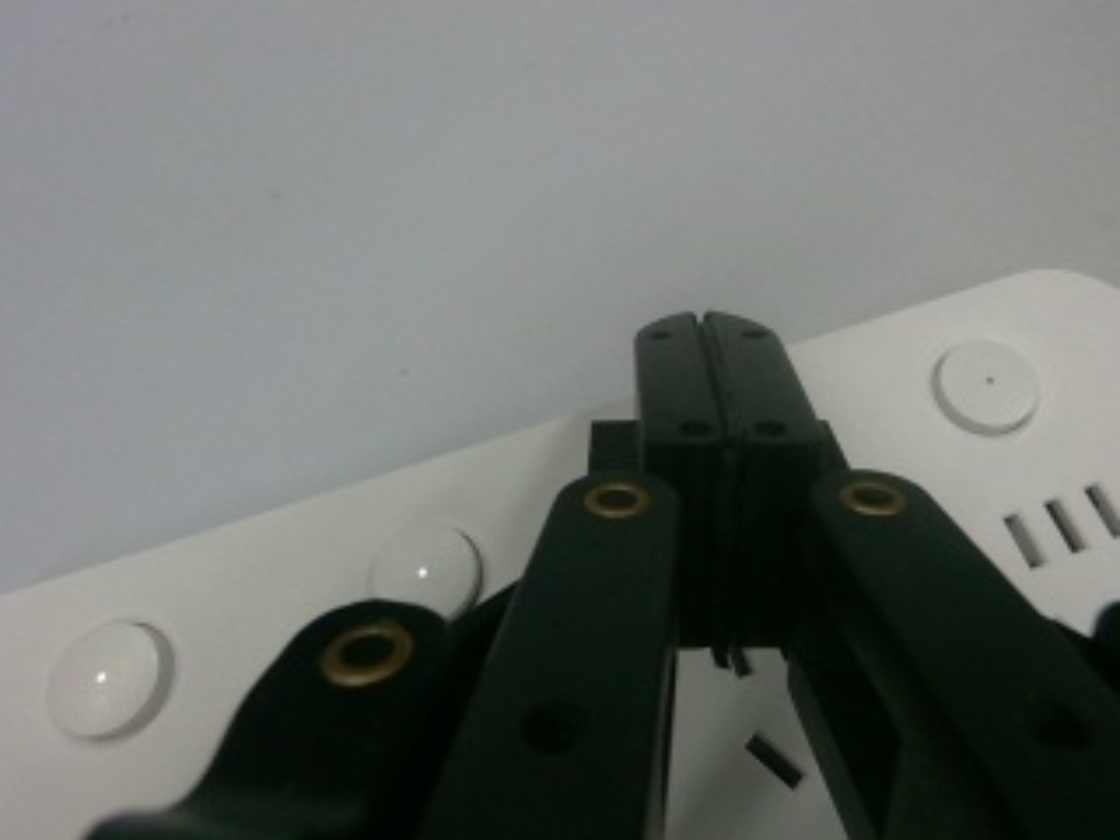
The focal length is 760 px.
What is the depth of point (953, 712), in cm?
5.0
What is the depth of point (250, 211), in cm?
17.2
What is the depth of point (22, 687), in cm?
10.1
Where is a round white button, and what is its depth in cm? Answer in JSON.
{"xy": [981, 372], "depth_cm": 11.4}
